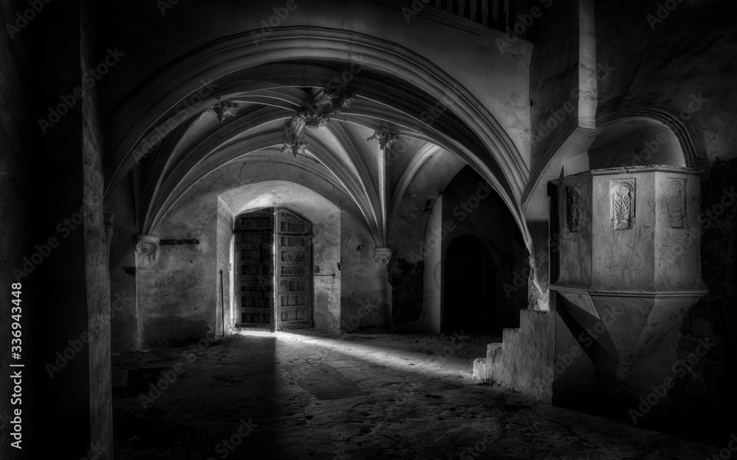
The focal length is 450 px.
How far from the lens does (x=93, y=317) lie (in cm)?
316

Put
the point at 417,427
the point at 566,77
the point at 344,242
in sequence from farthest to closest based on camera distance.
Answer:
the point at 344,242, the point at 566,77, the point at 417,427

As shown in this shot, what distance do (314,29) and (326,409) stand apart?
434 cm

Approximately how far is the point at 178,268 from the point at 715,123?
936 cm

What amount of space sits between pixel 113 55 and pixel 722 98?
577 cm

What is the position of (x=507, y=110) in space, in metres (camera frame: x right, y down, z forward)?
(1.92, -1.65, 6.26)

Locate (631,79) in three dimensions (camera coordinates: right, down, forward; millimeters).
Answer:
(3020, -1723, 5203)

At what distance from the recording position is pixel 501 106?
20.5 feet

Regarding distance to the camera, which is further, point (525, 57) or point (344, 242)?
point (344, 242)

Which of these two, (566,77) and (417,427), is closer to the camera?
(417,427)

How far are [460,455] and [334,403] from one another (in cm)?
195

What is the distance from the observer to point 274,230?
465 inches

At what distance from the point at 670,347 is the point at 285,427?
4162 mm

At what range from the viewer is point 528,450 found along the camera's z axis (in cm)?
421

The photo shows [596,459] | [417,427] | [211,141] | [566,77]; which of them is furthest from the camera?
[211,141]

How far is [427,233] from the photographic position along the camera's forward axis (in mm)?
11445

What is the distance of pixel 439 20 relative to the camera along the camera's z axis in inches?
227

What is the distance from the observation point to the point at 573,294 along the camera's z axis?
502cm

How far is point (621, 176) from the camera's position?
184 inches

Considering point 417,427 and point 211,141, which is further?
point 211,141

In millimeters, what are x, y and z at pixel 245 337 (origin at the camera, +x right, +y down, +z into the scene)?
(-2898, 2541, 10719)

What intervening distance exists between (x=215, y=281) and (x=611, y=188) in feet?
27.0

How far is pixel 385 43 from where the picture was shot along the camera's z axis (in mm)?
5449
